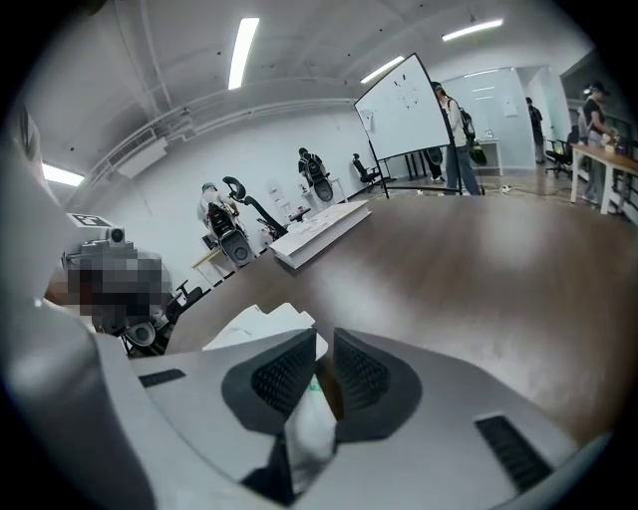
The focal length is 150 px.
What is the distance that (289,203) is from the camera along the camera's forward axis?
337.3 cm

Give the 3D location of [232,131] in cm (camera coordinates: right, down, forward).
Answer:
(-197.6, -275.4, 246.6)

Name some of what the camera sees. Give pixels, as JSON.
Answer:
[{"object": "pack", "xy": [308, 423]}]

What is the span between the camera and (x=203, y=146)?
2.26 metres

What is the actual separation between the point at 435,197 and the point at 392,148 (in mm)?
1826

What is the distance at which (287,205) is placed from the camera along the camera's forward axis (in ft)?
10.85

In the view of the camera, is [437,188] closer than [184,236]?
Yes

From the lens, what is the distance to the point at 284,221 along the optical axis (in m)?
3.37

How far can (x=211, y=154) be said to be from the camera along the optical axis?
239.5 cm

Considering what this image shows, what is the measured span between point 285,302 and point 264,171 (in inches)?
141.87

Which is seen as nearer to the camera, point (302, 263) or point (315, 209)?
point (302, 263)

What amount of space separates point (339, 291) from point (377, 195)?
4.06 metres

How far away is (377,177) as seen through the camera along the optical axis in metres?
4.46

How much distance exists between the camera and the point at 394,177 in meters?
4.54

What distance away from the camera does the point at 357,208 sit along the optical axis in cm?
37.9

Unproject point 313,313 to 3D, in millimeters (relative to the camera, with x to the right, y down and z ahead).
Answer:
(-12, 75, 191)

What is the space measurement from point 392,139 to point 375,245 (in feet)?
6.54

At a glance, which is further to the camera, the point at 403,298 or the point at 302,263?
the point at 302,263
